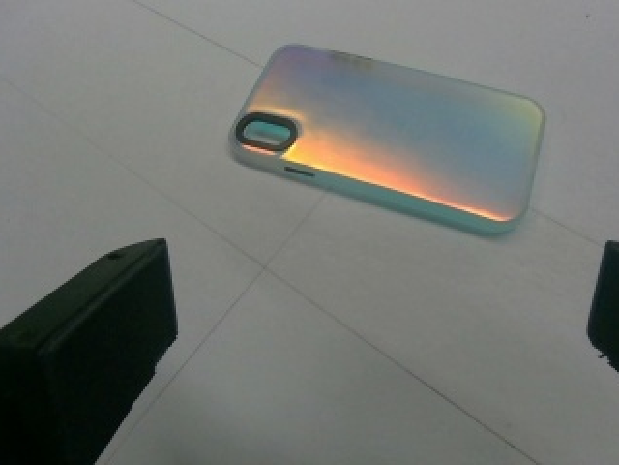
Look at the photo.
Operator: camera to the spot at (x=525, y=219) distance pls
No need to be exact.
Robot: Approx. 19 cm
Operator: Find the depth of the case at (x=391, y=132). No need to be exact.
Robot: Approx. 21 cm
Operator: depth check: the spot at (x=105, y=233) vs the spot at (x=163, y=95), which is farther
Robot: The spot at (x=163, y=95)
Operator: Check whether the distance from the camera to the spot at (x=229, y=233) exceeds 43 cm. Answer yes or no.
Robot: No
